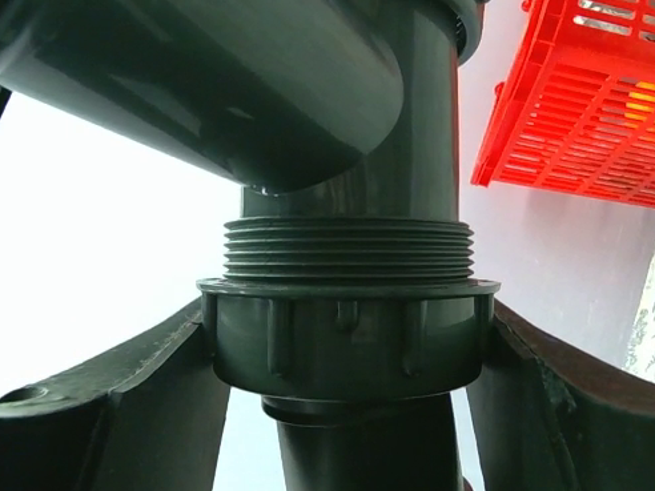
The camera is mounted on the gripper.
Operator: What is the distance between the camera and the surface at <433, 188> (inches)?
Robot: Around 4.4 inches
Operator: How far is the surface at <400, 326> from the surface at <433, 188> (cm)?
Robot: Around 3.2 centimeters
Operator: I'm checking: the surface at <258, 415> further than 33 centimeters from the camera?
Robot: Yep
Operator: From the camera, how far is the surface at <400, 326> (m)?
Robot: Around 0.098 meters
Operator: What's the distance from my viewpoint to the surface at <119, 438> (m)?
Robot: Around 0.070 meters
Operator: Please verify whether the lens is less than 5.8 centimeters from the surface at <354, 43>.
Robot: Nope
